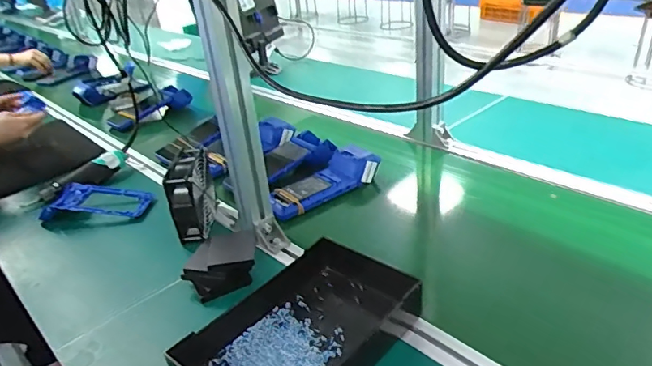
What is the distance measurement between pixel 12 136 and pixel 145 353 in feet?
1.990

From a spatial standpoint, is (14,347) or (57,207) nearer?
(57,207)

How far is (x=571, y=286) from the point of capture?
113.7 centimetres

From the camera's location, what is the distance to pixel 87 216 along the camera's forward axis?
2.851 feet

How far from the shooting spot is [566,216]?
1109 mm

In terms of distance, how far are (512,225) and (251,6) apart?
40.22 inches

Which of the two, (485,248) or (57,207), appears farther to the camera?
(485,248)

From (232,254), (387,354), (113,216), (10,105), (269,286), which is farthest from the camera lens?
(10,105)

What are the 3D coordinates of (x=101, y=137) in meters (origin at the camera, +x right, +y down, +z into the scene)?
(-0.573, -0.117, 1.294)

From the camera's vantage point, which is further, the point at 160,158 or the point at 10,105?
the point at 160,158

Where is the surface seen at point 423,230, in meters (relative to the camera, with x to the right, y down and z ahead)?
(0.218, 0.106, 1.129)

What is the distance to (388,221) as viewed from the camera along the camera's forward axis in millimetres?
1039

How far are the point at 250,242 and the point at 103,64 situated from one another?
1581mm

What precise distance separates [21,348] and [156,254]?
600 mm

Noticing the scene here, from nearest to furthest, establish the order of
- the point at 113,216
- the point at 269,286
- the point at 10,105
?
1. the point at 269,286
2. the point at 113,216
3. the point at 10,105

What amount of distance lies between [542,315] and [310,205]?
65.5 cm

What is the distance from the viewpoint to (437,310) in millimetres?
1189

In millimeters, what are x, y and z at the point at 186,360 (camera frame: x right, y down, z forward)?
(-151, 192, 547)

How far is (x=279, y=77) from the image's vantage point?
1.612m

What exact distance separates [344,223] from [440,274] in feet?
1.120

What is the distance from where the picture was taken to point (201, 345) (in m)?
0.562

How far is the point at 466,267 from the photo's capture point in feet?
3.836

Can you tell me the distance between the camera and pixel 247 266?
0.690 m
